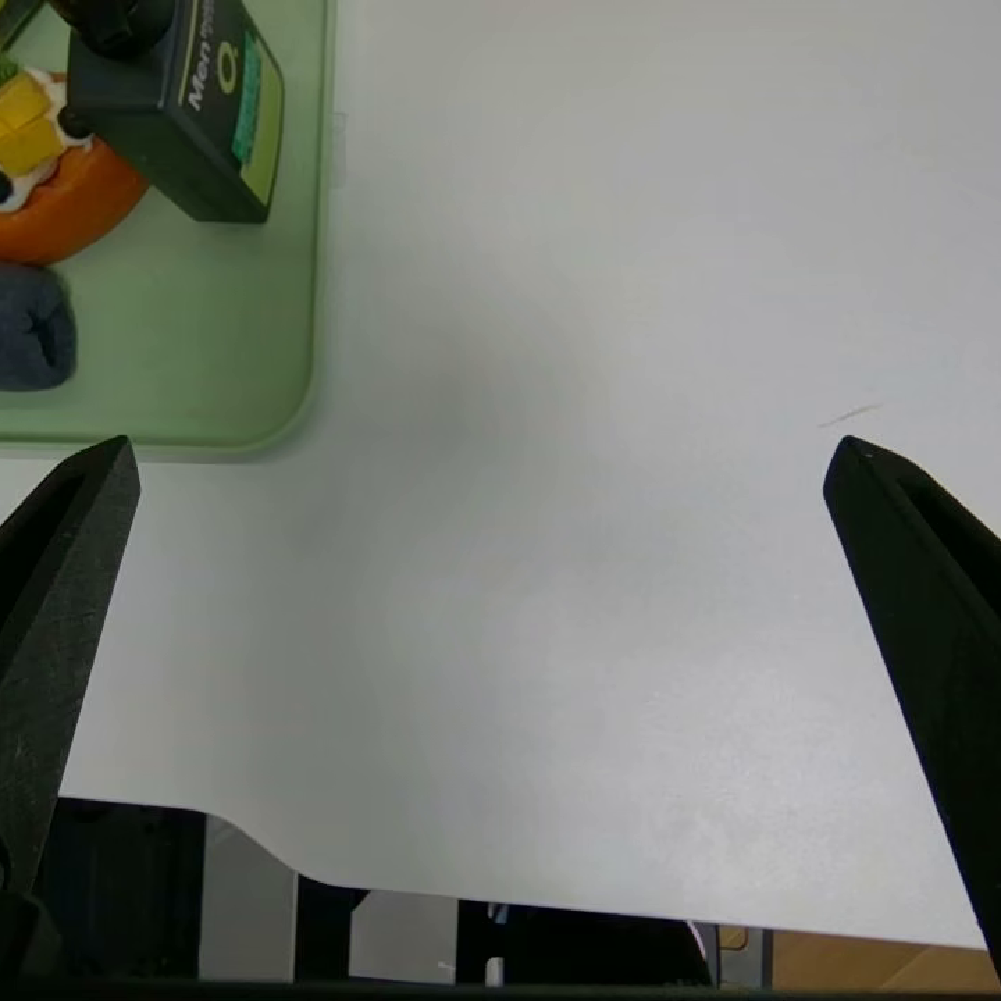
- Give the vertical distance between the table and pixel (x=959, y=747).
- Around 0.252 m
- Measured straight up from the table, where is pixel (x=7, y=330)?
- Around 0.041 m
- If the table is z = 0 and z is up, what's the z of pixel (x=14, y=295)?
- Around 0.040 m
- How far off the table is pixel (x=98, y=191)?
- Around 0.029 m
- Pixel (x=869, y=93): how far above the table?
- Around 0.000 m
